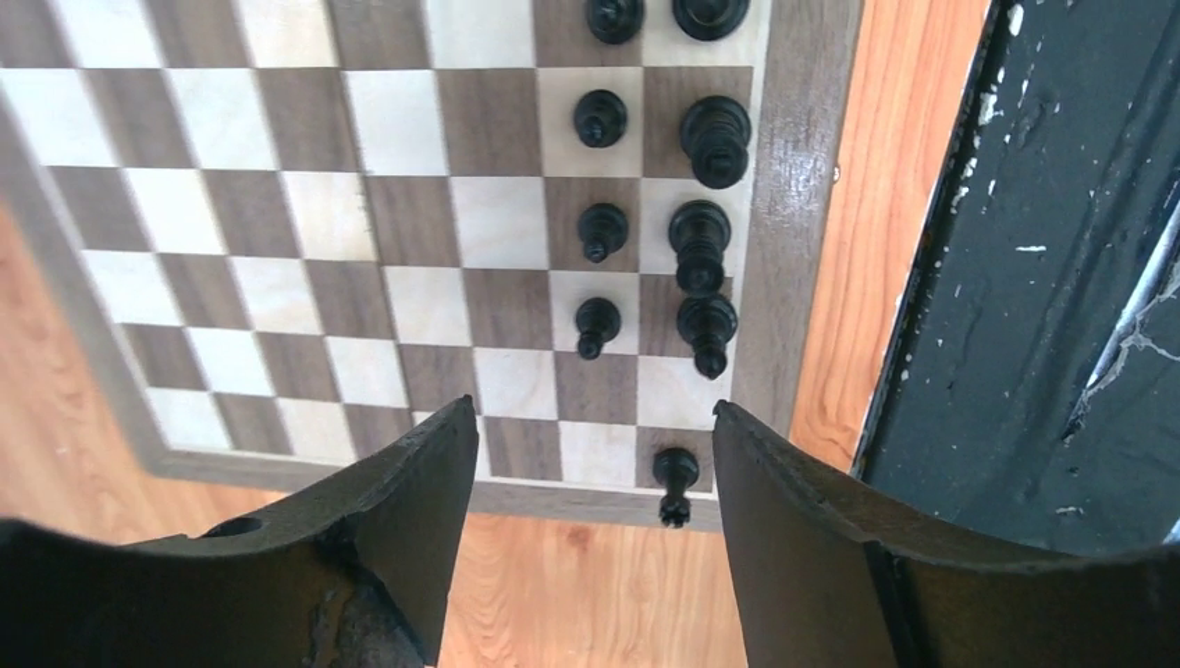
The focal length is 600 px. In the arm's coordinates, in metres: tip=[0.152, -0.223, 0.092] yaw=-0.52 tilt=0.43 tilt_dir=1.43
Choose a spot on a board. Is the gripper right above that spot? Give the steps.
Board: at (348, 209)
Spot straight below the gripper: (624, 311)
Offset right in the image ≈ -0.092 m
Offset up in the image ≈ 0.029 m
Image right, in the arm's axes = (cos(yaw), sin(yaw)) = (cos(-0.52), sin(-0.52)) = (0.868, -0.497)
Image up, in the arm's axes = (-sin(yaw), cos(yaw)) = (0.497, 0.868)
Move = offset right · image right + offset up · image up = -0.092 · (0.868, -0.497) + 0.029 · (0.497, 0.868) = (-0.065, 0.071) m
New position = tip + move = (0.152, -0.223) + (-0.065, 0.071) = (0.087, -0.152) m
Length of the move = √((-0.065)² + 0.071²) = 0.096 m
Lined up (within 0.02 m)? 0.096 ≥ 0.02, so no
